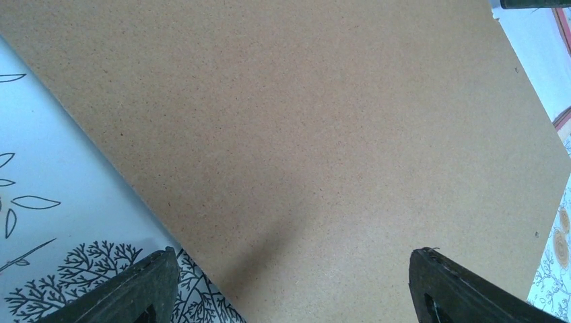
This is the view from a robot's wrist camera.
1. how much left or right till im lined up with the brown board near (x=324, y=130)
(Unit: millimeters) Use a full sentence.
In the left-right direction, the brown board is displaced from the claw by 15 mm to the right.
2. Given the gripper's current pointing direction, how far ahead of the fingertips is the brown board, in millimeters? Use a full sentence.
The remaining forward travel before the fingers are even with the brown board is 62 mm.
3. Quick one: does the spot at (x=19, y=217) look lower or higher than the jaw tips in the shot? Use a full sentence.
In the shot, the spot at (x=19, y=217) appears higher than the jaw tips.
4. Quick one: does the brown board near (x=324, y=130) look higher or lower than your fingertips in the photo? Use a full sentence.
In the photo, the brown board near (x=324, y=130) appears higher than the fingertips.
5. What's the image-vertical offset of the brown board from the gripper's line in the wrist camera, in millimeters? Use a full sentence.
The tool-frame vertical offset from the gripper line to the brown board comes out to 25 mm up.
